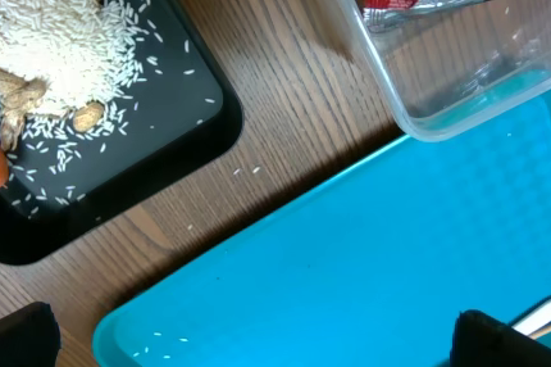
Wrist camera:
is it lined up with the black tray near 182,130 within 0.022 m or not Nope.
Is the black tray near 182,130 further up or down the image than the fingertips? Up.
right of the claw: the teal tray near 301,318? Yep.
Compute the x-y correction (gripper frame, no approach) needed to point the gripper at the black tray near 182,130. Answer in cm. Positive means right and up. -4.9, -2.1
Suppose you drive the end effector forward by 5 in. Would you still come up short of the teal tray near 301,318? Yep.
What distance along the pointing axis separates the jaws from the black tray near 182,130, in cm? 19.1
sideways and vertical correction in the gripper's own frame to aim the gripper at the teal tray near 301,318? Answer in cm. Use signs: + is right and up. 4.0, -19.9
